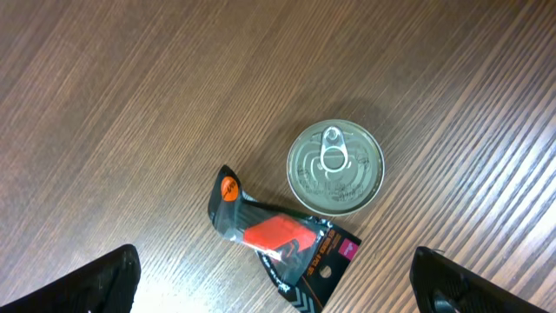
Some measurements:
(1) how far is the round tin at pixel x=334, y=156 off the gripper centerline, left or right?
Solution: 1.9 in to the right.
(2) How much reach is still needed along the approach axis to get level with the round tin?
Solution: 5.3 in.
